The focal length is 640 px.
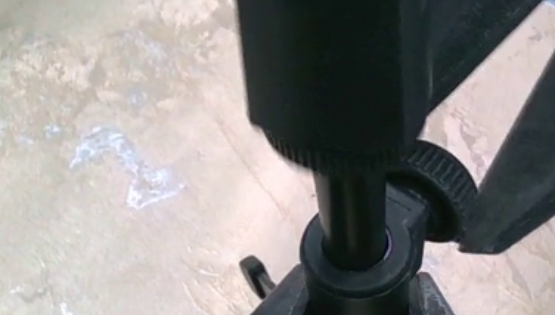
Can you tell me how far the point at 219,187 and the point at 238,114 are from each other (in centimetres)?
5.4

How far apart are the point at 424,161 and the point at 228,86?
11.76 inches

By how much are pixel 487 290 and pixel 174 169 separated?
0.623 ft

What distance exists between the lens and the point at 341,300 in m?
0.098

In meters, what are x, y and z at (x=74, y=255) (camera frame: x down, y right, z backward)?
(0.047, -0.094, -0.323)

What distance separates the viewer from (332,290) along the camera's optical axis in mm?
99

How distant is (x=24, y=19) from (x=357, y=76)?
373 mm

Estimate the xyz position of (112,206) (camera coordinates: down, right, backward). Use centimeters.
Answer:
(2.5, -8.1, -34.2)

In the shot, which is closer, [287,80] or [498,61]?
[287,80]

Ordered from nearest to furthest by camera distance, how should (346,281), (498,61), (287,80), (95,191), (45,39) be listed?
(287,80) → (346,281) → (95,191) → (45,39) → (498,61)

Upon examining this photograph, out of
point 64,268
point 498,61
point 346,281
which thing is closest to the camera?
point 346,281

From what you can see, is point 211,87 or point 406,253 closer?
point 406,253

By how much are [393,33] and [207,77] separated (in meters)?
0.347

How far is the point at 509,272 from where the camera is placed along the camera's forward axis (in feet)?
1.199

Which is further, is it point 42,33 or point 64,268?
point 42,33

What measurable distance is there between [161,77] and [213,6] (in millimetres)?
74

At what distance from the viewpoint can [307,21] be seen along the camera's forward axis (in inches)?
2.51

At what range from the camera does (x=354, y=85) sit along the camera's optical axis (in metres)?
0.069

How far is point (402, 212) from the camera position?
0.109 metres

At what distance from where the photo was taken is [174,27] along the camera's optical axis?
42.5cm

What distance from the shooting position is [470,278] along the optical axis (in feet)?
1.172

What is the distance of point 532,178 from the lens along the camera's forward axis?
0.385ft

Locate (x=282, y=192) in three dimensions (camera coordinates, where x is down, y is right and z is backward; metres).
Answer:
(0.020, 0.004, -0.367)
